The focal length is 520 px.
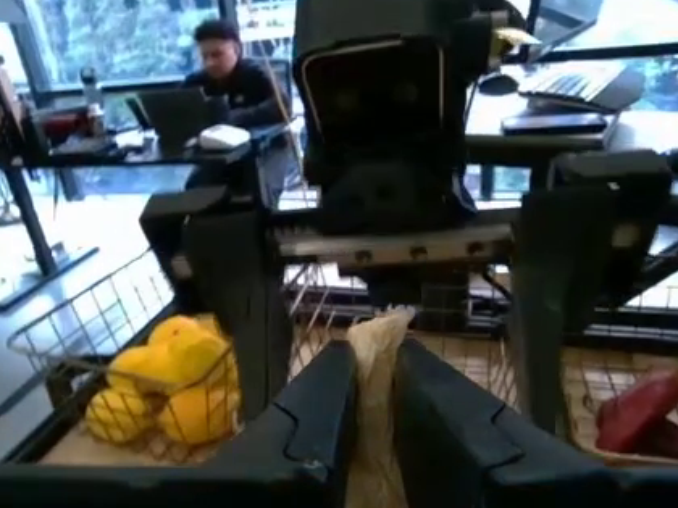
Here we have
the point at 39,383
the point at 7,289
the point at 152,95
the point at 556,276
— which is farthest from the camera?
the point at 7,289

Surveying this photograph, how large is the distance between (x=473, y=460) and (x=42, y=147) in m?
2.535

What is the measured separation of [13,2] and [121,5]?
0.719 metres

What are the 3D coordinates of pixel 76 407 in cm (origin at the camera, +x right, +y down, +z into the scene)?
(-27.8, 16.3, 54.1)

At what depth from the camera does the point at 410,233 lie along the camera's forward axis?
188 millimetres

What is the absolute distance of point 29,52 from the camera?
3589 millimetres

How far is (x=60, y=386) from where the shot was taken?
56.8cm

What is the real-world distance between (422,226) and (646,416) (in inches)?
13.69

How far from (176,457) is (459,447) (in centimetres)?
48.0

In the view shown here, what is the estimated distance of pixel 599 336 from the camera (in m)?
0.581

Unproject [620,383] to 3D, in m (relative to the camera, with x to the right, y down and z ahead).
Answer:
(0.284, 0.131, 0.527)

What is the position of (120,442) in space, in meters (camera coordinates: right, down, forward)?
(-0.216, 0.187, 0.504)

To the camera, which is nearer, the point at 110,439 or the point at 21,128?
the point at 110,439

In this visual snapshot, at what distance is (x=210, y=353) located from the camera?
1.636 ft

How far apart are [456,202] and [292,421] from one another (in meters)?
0.131

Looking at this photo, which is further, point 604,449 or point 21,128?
point 21,128

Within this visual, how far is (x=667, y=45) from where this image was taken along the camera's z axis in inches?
115.00

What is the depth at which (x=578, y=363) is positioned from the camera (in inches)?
22.16

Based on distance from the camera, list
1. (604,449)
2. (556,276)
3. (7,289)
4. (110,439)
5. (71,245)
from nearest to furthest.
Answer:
1. (556,276)
2. (604,449)
3. (110,439)
4. (7,289)
5. (71,245)

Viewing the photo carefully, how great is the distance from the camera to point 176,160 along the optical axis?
2034 mm

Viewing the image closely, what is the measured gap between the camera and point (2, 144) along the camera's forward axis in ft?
7.079

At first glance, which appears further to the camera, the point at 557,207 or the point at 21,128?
the point at 21,128

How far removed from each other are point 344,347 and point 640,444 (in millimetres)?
417
